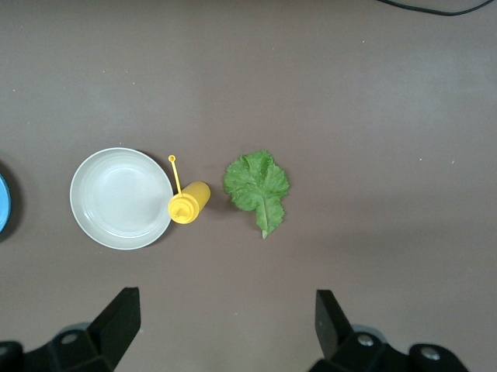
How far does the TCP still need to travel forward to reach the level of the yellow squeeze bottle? 277 millimetres
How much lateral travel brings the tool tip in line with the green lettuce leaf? 26 millimetres right
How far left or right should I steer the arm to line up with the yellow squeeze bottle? 82 millimetres left
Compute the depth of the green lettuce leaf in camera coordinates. 568 millimetres
